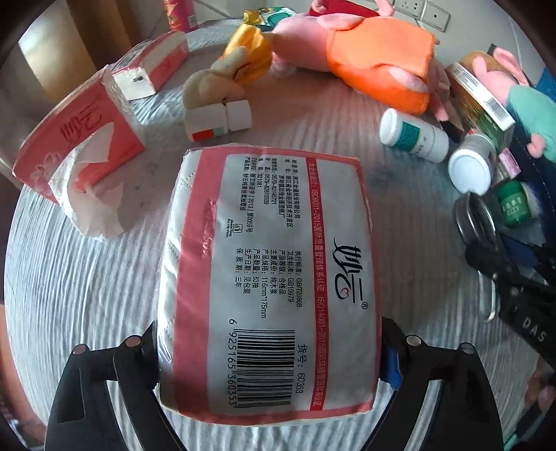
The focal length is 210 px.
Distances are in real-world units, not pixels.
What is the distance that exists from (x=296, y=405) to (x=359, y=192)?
0.092 metres

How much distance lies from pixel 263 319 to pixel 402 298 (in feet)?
0.419

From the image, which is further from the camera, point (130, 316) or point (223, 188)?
point (130, 316)

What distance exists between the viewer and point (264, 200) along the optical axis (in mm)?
84

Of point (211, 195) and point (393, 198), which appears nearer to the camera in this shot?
point (211, 195)

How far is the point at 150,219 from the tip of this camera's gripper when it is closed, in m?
0.124

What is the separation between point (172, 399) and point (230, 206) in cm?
8.1

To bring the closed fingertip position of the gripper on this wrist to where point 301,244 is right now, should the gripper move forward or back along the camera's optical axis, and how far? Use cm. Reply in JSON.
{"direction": "back", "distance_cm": 5.1}

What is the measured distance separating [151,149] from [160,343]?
20.6 cm

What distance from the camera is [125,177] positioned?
18.1cm

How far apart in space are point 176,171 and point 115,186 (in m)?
0.076

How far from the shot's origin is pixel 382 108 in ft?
0.678

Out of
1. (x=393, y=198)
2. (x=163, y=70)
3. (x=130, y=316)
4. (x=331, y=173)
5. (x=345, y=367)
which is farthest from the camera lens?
(x=163, y=70)

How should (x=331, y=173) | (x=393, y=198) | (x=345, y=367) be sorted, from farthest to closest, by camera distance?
1. (x=393, y=198)
2. (x=331, y=173)
3. (x=345, y=367)

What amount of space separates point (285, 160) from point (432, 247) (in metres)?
0.156

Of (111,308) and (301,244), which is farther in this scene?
(111,308)

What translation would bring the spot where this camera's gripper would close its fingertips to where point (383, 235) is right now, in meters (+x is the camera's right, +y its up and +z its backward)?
(0.089, 0.035, -0.027)

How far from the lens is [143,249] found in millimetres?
158

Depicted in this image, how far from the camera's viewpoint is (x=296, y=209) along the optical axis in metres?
0.084

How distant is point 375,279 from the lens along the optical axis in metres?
0.078

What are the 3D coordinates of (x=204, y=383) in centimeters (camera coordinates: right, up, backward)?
(-2.5, -5.3, -6.0)

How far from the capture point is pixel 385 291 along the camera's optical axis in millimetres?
143

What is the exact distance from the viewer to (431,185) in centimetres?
17.3

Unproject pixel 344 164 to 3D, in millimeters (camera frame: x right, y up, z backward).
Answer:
(33, 34, -94)

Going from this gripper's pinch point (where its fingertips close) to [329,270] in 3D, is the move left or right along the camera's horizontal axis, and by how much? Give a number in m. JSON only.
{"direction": "right", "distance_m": 0.020}

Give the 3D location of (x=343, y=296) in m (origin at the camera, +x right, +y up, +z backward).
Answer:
(0.025, -0.022, -0.074)

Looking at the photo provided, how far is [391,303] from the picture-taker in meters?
0.140
